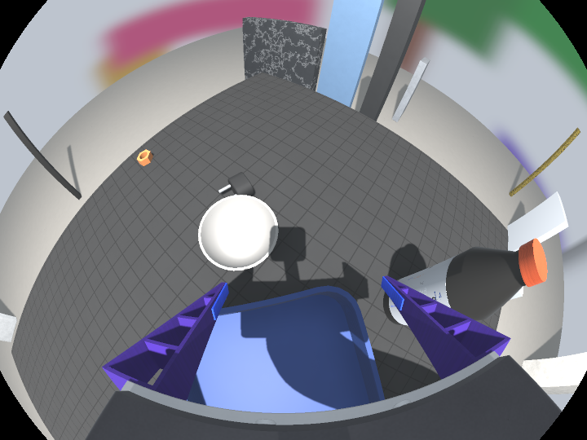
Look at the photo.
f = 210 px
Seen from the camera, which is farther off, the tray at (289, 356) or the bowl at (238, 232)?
That would be the bowl.
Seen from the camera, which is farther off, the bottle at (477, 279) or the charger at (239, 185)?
That would be the charger.
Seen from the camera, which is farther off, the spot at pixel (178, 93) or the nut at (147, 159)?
That would be the spot at pixel (178, 93).
